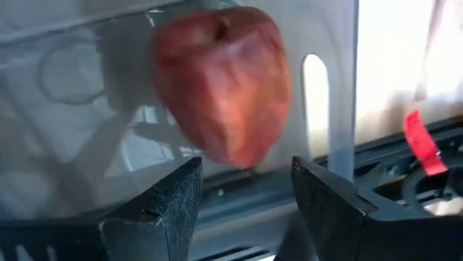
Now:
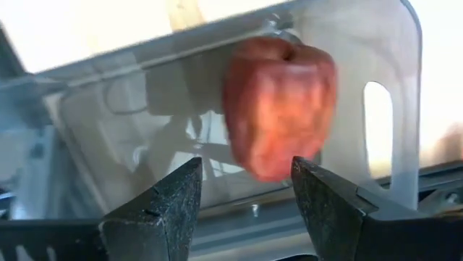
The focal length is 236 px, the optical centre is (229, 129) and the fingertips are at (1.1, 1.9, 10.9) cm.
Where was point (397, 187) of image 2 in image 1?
[334, 165]
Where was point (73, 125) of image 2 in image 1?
out of view
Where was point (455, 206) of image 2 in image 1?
[395, 177]
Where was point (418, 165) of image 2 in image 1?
[353, 142]
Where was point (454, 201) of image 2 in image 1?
[394, 172]
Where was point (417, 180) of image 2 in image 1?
[353, 158]
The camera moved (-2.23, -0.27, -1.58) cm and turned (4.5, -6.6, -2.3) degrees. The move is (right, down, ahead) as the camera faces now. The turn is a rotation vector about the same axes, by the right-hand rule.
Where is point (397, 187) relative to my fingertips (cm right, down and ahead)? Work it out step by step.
In image 1: (334, 165)
Lens distortion: too large to triangulate
Depth by eye ≈ 18.6 cm
Right of the camera ≈ 13.5 cm
Down from the camera ≈ 4.6 cm
Offset = (right, down, depth) − fingertips = (13.5, 4.6, 18.6) − (1.1, 1.9, 10.9) = (12.4, 2.7, 7.7) cm
Between the fingers? no
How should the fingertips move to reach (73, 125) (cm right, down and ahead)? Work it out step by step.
In image 1: out of view, so can't triangulate
Depth by eye ≈ 16.5 cm
Right of the camera = (x − centre x) × depth / focal length = (73 − 229) × 16.5 / 236 = -10.9 cm
Down from the camera = (y − centre y) × depth / focal length = (125 − 129) × 16.5 / 236 = -0.3 cm
Offset = (right, down, depth) − fingertips = (-10.9, -0.3, 16.5) − (1.1, 1.9, 10.9) = (-12.0, -2.2, 5.6) cm
Between the fingers? no
